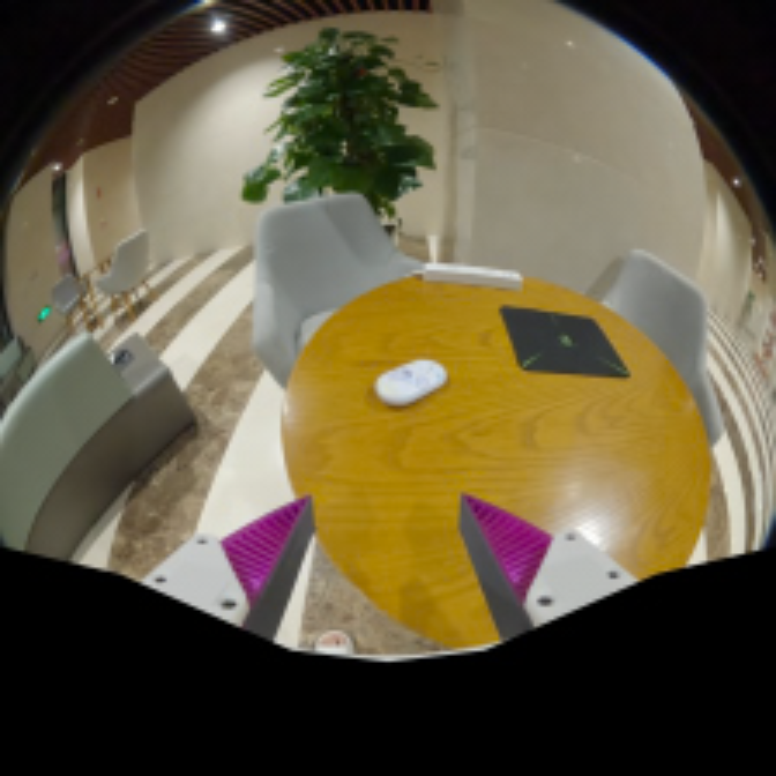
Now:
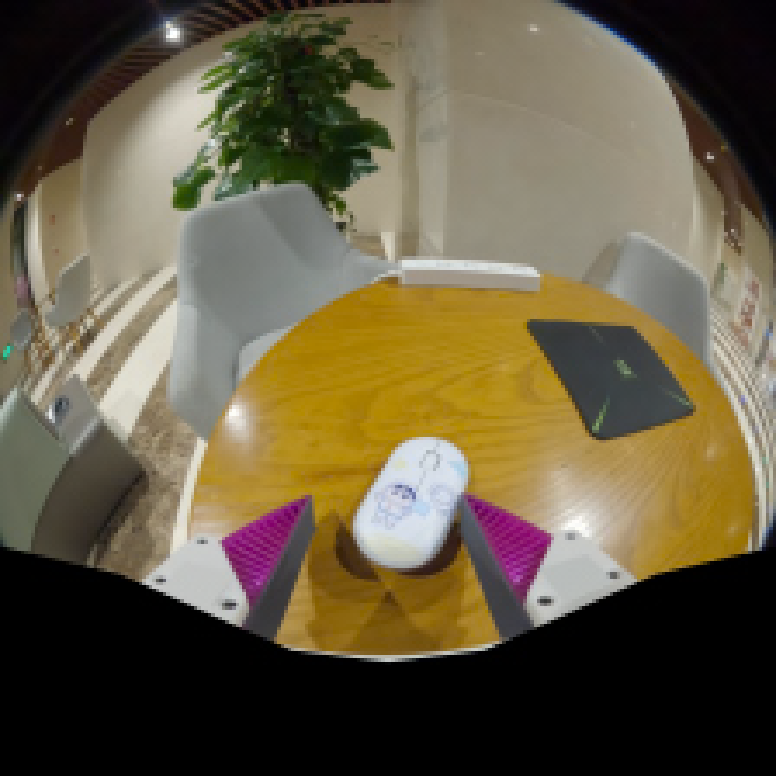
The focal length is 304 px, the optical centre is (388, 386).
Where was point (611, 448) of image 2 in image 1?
[533, 376]
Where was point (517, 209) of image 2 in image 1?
[531, 227]
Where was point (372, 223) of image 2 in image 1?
[419, 227]
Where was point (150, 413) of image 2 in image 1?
[206, 375]
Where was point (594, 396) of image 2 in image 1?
[531, 350]
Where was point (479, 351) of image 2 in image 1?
[462, 320]
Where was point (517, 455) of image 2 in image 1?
[468, 367]
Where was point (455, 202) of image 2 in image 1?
[479, 220]
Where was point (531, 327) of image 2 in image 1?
[503, 311]
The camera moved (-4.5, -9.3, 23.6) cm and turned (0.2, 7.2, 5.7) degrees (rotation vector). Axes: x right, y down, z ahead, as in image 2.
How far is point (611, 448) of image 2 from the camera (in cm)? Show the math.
Match in image 1: (533, 376)
Lens distortion: too large to triangulate
Estimated depth ≈ 22.7 cm
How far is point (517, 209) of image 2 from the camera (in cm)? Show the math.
Match in image 1: (531, 227)
Lens distortion: too large to triangulate
Estimated depth ≈ 76.7 cm
